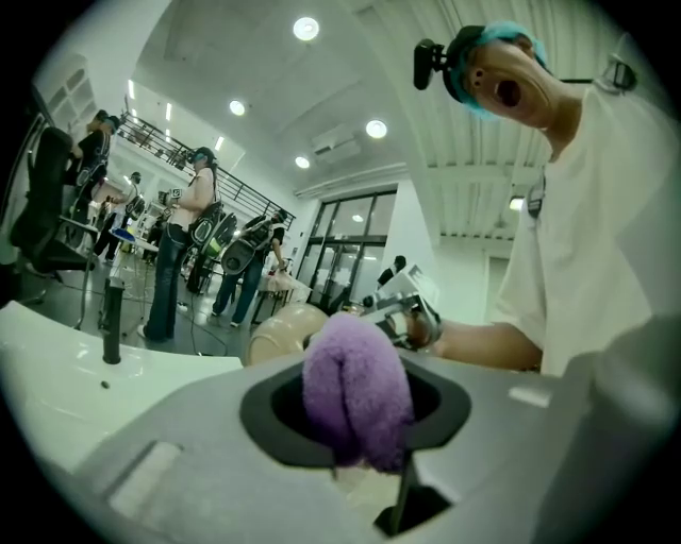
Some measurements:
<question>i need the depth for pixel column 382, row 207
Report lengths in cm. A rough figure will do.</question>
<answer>The depth is 481cm.</answer>
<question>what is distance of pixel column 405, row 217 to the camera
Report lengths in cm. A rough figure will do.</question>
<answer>The depth is 386cm.</answer>
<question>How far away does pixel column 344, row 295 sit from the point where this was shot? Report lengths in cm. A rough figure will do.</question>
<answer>That's 395cm.</answer>
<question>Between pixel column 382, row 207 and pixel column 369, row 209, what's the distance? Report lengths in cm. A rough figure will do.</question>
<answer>It comes to 44cm.</answer>
